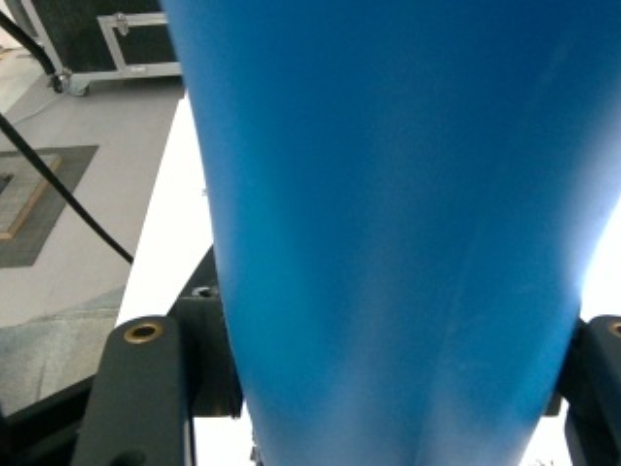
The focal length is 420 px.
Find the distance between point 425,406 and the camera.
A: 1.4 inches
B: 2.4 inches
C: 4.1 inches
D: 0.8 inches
B
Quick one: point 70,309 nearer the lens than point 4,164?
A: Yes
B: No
A
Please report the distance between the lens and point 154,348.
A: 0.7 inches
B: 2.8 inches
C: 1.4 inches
B
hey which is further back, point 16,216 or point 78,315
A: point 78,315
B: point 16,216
B
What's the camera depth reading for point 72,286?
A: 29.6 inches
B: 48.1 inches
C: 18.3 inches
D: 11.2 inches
B
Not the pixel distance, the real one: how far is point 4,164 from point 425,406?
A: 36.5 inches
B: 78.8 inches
B
